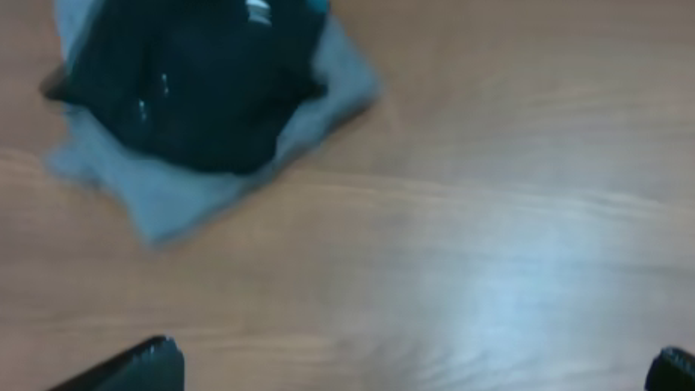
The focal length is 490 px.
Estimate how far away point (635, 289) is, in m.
0.46
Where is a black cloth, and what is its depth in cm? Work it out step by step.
Position in the image: (191, 76)
Endpoints: (101, 5), (303, 100)
Size in the image = √((303 - 101)² + (100 - 5)²) = 223 px
Physical size ≈ 19.0 cm
Depth = focal length × physical size / size in the image = 490 × 19.0 / 223 = 41.7 cm
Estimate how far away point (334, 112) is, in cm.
46.6
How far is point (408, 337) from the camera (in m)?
0.45
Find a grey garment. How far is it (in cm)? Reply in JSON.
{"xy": [169, 195], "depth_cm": 45.4}
